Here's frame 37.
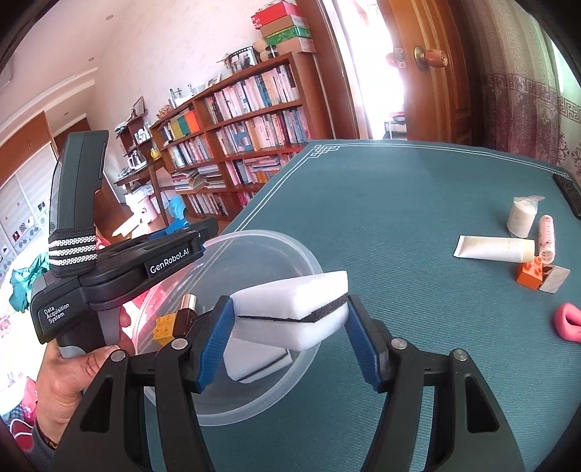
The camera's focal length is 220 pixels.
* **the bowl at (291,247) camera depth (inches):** 9
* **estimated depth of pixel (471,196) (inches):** 10
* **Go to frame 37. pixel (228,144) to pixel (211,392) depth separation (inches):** 49
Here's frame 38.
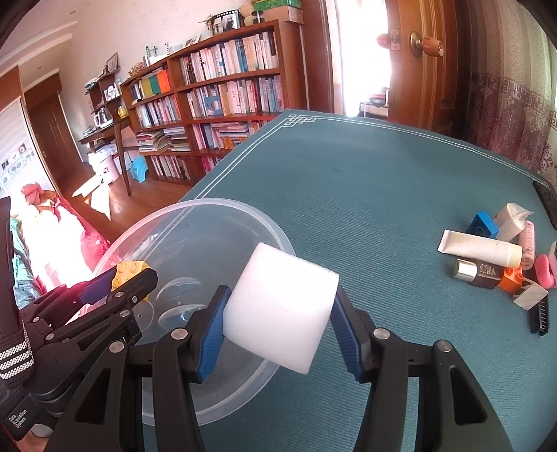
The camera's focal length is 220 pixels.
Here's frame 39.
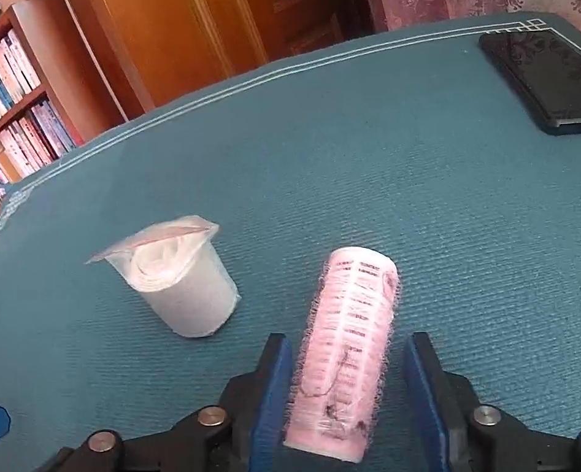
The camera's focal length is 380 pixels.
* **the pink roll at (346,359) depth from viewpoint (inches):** 4
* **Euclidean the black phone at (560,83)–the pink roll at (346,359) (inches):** 9
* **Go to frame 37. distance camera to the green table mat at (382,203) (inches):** 12
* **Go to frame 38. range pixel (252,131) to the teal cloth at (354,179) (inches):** 43
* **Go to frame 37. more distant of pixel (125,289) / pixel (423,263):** pixel (423,263)
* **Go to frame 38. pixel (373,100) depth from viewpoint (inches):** 91
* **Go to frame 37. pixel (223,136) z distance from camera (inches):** 54
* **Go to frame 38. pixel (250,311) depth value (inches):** 4
